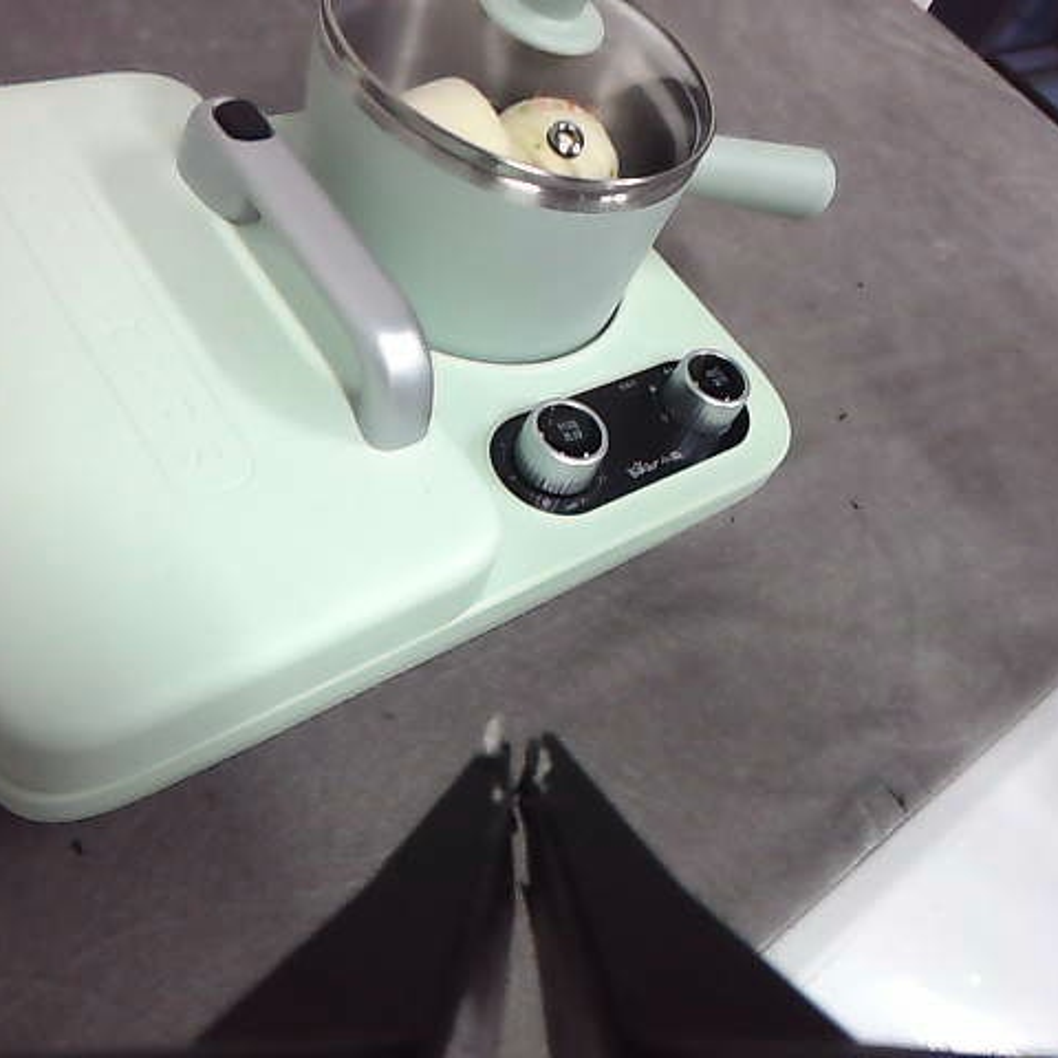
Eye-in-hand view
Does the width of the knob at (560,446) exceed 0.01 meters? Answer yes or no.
yes
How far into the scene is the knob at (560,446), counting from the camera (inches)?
14.8
